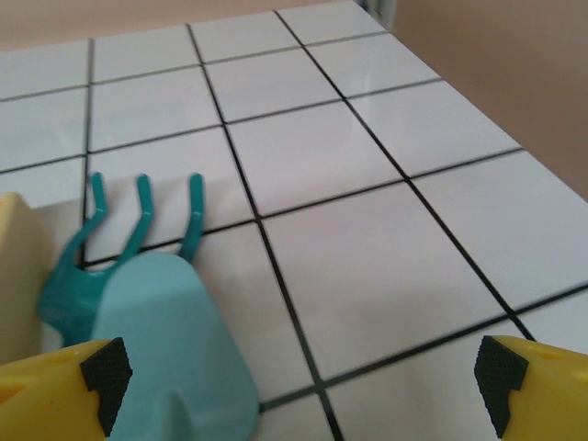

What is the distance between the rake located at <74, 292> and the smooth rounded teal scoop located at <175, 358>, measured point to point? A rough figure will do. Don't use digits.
Seven centimetres
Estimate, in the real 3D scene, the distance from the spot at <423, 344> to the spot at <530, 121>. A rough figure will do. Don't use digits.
Twenty-two centimetres
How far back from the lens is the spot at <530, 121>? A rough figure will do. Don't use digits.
Twenty-nine centimetres
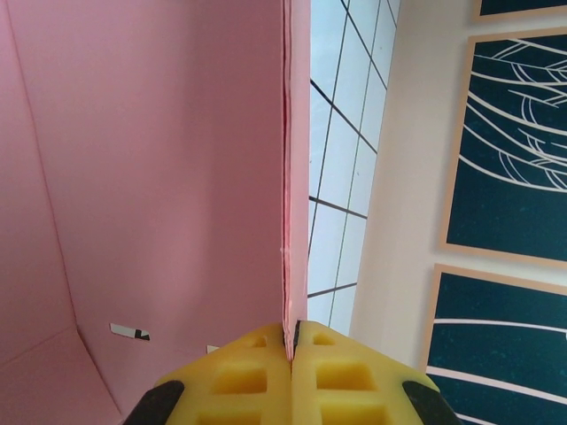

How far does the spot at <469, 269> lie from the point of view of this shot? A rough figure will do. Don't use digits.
Fifty centimetres
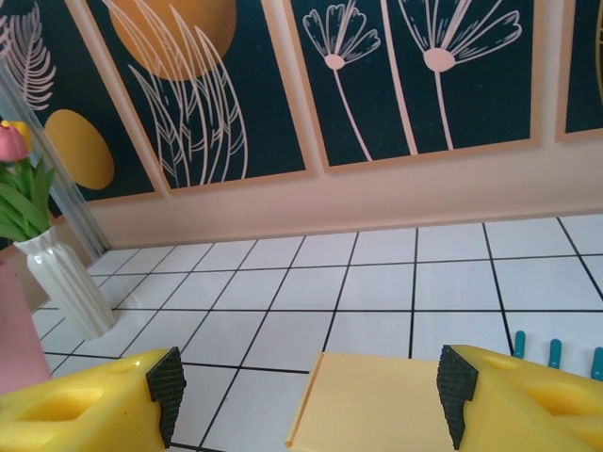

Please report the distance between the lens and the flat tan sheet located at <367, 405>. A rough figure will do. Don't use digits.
Thirty-two centimetres
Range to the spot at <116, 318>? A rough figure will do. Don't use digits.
Sixty-one centimetres
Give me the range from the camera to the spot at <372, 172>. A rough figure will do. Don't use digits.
Sixty-three centimetres
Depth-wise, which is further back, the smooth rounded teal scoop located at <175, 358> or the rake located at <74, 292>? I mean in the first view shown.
The rake
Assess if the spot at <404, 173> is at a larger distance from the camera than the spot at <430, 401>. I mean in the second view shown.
Yes
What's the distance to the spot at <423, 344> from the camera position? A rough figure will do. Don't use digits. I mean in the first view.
Seventeen centimetres
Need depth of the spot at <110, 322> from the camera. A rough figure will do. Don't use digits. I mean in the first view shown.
Sixteen centimetres
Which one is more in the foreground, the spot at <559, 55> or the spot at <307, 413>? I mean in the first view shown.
The spot at <307, 413>
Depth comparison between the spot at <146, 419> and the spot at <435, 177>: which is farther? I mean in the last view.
The spot at <435, 177>
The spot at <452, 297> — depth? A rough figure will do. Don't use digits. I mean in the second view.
Fifty centimetres
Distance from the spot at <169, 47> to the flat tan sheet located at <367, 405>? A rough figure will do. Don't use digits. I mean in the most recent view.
Sixty-one centimetres
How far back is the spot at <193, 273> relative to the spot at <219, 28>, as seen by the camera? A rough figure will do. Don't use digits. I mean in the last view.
Nine centimetres
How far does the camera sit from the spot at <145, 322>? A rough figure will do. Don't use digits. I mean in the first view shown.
Sixteen centimetres
